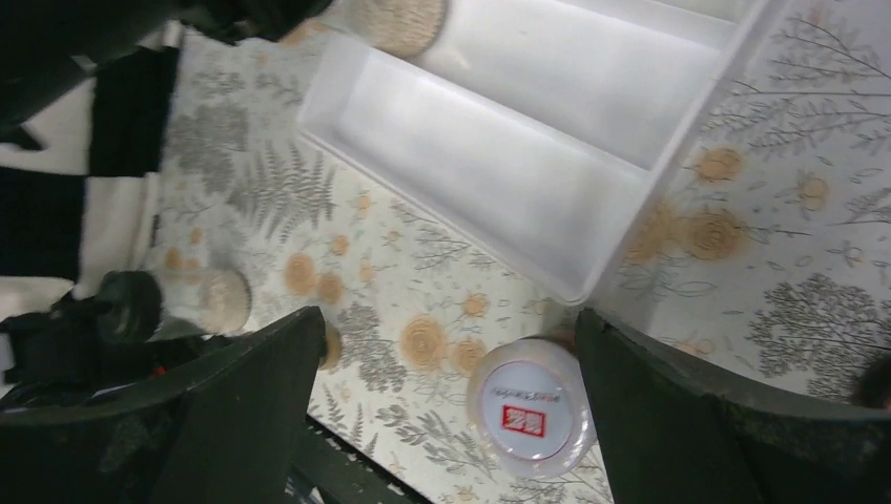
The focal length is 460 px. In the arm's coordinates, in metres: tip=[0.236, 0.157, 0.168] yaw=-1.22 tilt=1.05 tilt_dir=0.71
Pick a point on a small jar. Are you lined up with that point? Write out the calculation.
Small jar: pixel (527, 396)
Spot straight below the gripper: (583, 301)
Error right in the picture: about 0.000 m
Error up in the picture: about -0.040 m
Picture right, in the arm's axes = (cos(yaw), sin(yaw)) = (cos(-1.22), sin(-1.22)) = (0.344, -0.939)
Picture up, in the arm's axes = (-sin(yaw), cos(yaw)) = (0.939, 0.344)
Move = error right * picture right + error up * picture up = 0.000 * (0.344, -0.939) + (-0.040) * (0.939, 0.344) = (-0.038, -0.014) m
Target = tip + move = (0.236, 0.157) + (-0.038, -0.014) = (0.198, 0.143) m
Length of the move = sqrt((-0.038)^2 + (-0.014)^2) = 0.040 m
Lined up (within 0.02 m)? 0.040 >= 0.02, so no
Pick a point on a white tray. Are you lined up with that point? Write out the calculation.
White tray: pixel (524, 131)
Spot straight below the gripper: (583, 301)
Error right in the picture: about -0.036 m
Error up in the picture: about 0.115 m
Picture right, in the arm's axes = (cos(yaw), sin(yaw)) = (cos(-1.22), sin(-1.22)) = (0.344, -0.939)
Picture up, in the arm's axes = (-sin(yaw), cos(yaw)) = (0.939, 0.344)
Move = error right * picture right + error up * picture up = -0.036 * (0.344, -0.939) + 0.115 * (0.939, 0.344) = (0.096, 0.073) m
Target = tip + move = (0.236, 0.157) + (0.096, 0.073) = (0.332, 0.230) m
Length of the move = sqrt(0.096^2 + 0.073^2) = 0.121 m
Lined up (within 0.02 m)? 0.121 >= 0.02, so no
